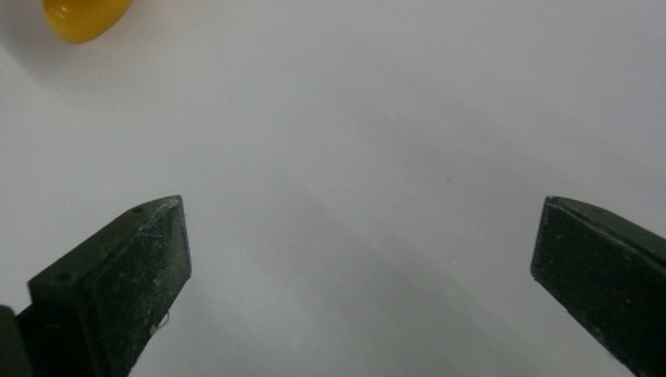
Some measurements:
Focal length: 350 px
Prompt: Verify: point (582, 128) has smaller depth from the camera than point (142, 15). Write 1 for yes and 0 for no.
Response: 1

Prompt: Verify: point (636, 140) has smaller depth from the camera than point (513, 329). Write 1 for yes and 0 for no.
Response: 0

Prompt: Verify: point (471, 223) has smaller depth from the camera than point (315, 79). Write 1 for yes and 0 for no.
Response: 1

